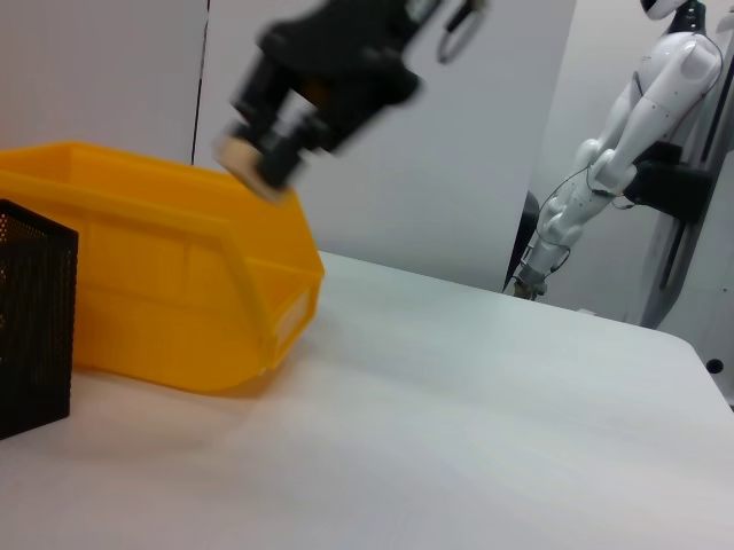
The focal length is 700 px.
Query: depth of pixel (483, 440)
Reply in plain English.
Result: Along the camera's viewing axis, pixel (483, 440) is 46.0 centimeters out.
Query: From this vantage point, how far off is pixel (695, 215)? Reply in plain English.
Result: From the lens, pixel (695, 215) is about 183.0 centimeters away.
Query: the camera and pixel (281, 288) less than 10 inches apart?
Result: no
